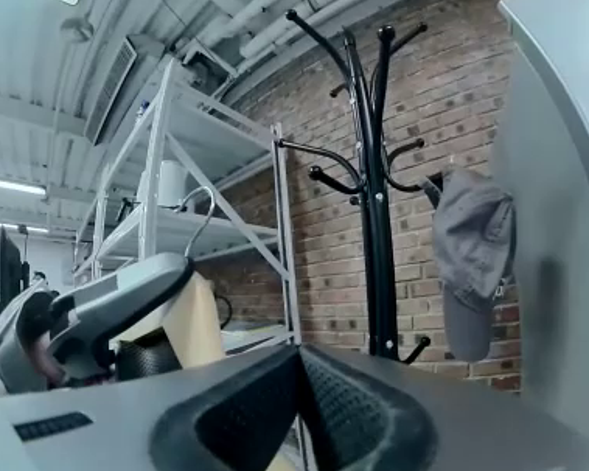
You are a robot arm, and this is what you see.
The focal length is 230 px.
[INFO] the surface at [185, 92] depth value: 74.2cm
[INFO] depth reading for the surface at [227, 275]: 138.7cm
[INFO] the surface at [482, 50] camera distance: 63.1cm
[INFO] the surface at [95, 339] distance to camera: 10.9cm
